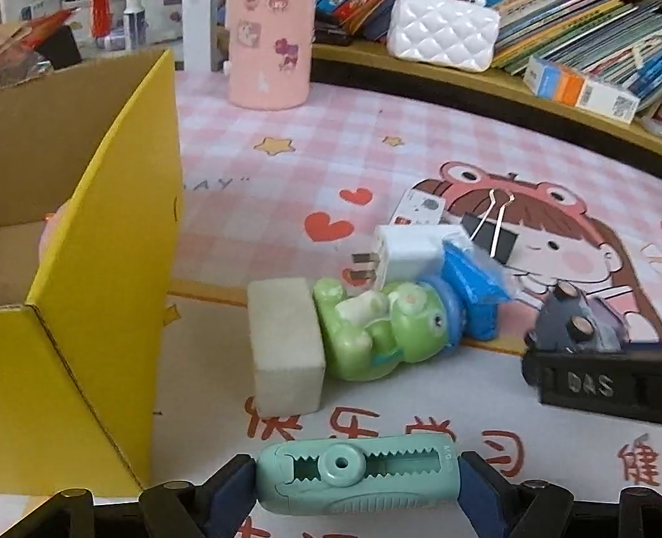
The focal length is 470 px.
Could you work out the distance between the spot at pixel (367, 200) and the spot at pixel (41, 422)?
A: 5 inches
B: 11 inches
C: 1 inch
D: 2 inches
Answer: B: 11 inches
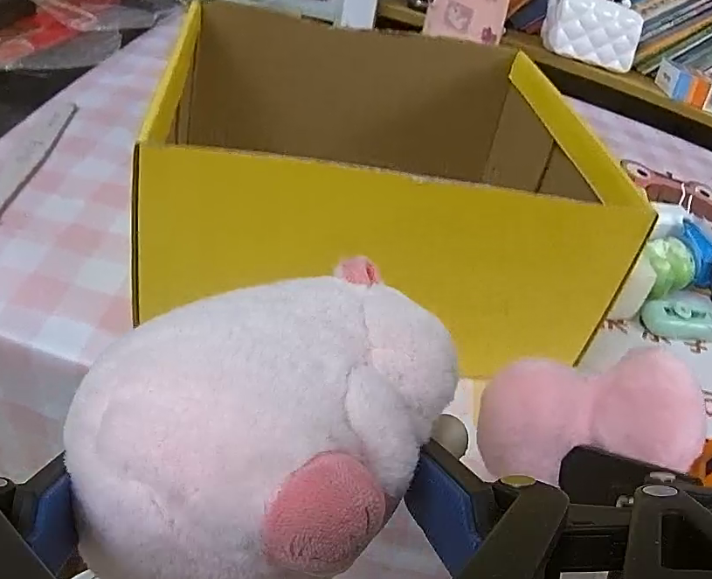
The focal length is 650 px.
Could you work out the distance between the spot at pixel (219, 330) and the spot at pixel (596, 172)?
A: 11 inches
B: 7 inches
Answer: A: 11 inches
